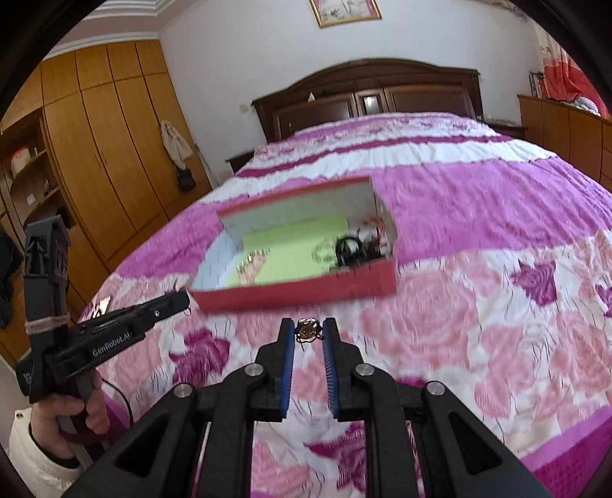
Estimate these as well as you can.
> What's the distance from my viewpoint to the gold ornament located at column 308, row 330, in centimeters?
Depth: 12.2 cm.
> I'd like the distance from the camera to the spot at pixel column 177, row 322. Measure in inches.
It's 12.0 in away.
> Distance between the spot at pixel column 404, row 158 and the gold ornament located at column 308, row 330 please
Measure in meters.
Best guess: 0.688 m.
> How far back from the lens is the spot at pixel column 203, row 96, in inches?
About 70.2 in from the camera.
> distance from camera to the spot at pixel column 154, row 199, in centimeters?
Estimated at 177.6 cm.
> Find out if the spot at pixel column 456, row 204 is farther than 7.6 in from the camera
Yes.
